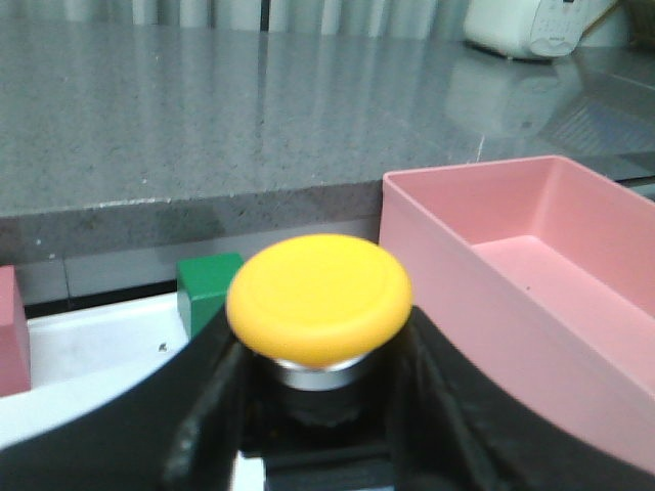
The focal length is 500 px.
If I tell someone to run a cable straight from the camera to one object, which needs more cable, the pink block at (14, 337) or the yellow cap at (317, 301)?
the pink block
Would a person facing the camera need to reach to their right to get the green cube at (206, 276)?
yes
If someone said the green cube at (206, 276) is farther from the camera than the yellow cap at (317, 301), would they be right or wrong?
right
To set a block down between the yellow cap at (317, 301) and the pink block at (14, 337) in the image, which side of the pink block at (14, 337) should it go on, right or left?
right
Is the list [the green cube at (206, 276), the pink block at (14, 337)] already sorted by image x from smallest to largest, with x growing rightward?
no
